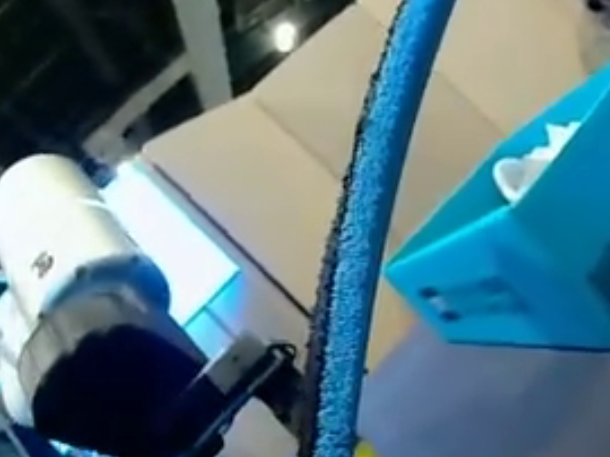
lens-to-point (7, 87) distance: 3.65 meters
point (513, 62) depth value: 2.11 meters
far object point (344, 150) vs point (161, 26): Point (161, 26)
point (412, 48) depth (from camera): 0.07 meters
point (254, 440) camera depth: 1.95 meters
